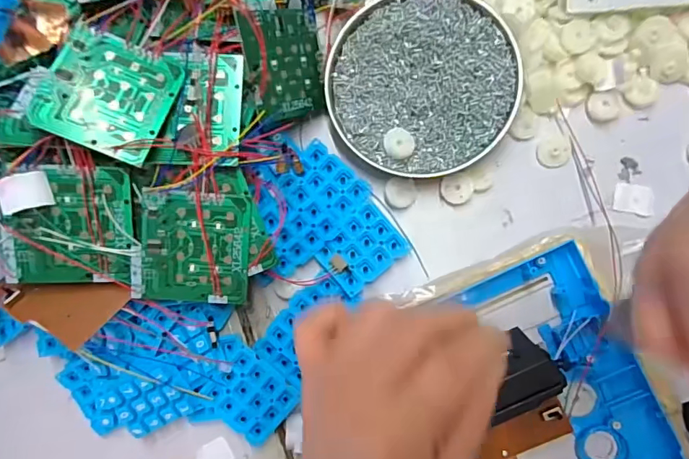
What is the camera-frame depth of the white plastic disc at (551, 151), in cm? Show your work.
Edge pixels: (535, 151), (571, 151)
Actual size across the view: about 2.7 cm
Size in the image = 571 - 535 = 36 px
Focal length: about 450 px
Distance from the camera = focal length * actual size / size in the image = 450 * 2.7 / 36 = 33.8 cm
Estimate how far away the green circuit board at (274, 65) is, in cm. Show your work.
Edge pixels: (273, 9), (293, 120)
Actual size across the view: about 7.9 cm
Size in the image = sqrt((293 - 273)^2 + (120 - 9)^2) = 113 px
Distance from the camera = focal length * actual size / size in the image = 450 * 7.9 / 113 = 31.5 cm
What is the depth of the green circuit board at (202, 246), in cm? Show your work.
Edge pixels: (195, 191), (195, 303)
Actual size across the view: about 7.3 cm
Size in the image = 303 - 191 = 112 px
Distance from the camera = focal length * actual size / size in the image = 450 * 7.3 / 112 = 29.3 cm
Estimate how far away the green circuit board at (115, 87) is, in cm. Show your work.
Edge pixels: (43, 73), (164, 123)
Actual size across the view: about 7.8 cm
Size in the image = sqrt((164 - 43)^2 + (123 - 73)^2) = 131 px
Distance from the camera = focal length * actual size / size in the image = 450 * 7.8 / 131 = 26.8 cm
